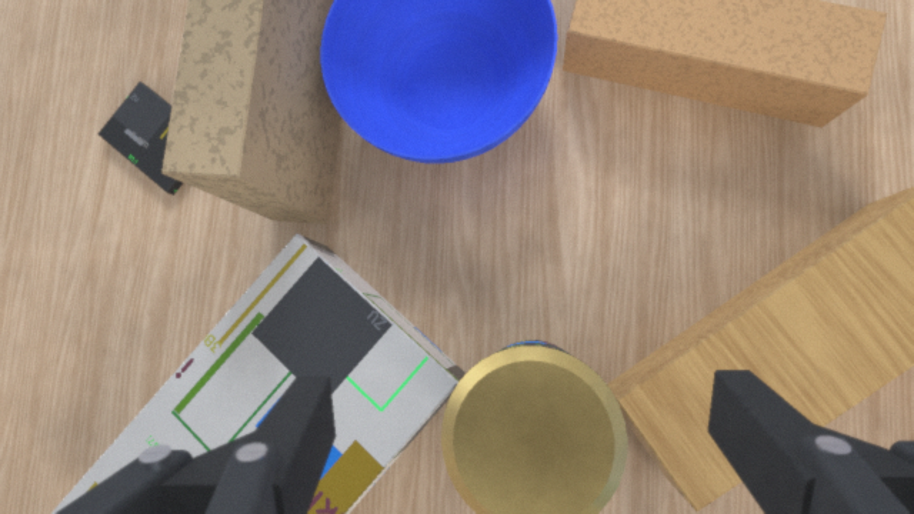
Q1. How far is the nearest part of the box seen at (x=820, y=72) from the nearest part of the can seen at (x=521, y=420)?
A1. ~143 millimetres

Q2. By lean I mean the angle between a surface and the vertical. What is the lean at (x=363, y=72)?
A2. ~39°

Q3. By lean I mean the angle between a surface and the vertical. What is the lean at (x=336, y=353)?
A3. ~90°

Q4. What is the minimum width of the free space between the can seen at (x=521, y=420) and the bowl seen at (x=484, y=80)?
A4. ~88 millimetres

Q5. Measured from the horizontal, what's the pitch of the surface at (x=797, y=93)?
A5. ~90°

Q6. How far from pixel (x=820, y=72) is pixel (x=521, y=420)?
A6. ~211 millimetres

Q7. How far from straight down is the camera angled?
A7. ~11°

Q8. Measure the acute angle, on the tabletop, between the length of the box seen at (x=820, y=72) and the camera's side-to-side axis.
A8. ~17°

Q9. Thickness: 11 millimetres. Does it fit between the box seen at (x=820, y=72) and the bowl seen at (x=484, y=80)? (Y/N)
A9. N

